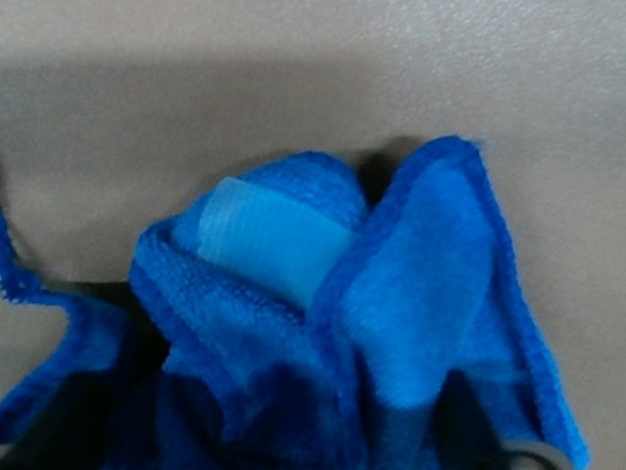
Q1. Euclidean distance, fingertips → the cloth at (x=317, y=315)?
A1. I'd put it at 60 mm.

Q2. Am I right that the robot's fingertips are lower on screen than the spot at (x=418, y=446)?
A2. No.

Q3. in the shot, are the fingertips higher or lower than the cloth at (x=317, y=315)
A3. In the shot, the fingertips appear lower than the cloth at (x=317, y=315).

